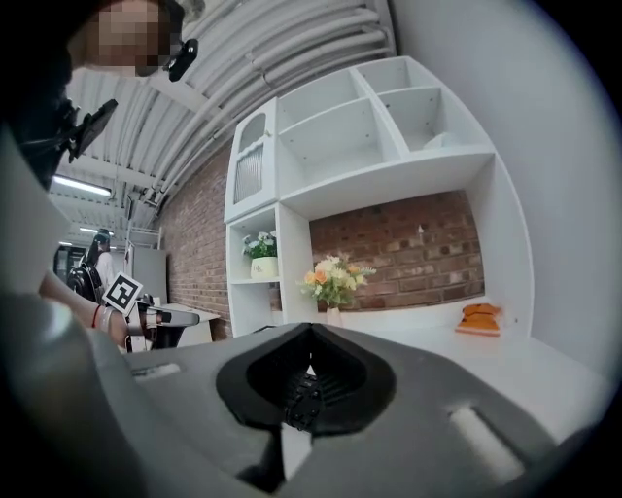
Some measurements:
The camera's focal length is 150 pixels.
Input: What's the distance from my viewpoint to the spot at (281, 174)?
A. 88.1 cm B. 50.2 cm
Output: B.
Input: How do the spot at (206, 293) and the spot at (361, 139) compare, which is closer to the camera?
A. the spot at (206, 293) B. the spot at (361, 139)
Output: B.
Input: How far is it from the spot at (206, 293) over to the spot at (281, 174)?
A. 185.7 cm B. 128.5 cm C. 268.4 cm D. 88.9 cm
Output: B.
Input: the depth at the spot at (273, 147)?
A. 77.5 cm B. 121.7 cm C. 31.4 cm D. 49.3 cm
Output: D.
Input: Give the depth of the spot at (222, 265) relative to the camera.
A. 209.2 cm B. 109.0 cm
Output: B.
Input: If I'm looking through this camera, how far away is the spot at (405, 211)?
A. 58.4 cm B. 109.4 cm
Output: A.
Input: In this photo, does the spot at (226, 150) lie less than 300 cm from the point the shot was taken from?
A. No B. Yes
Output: B.
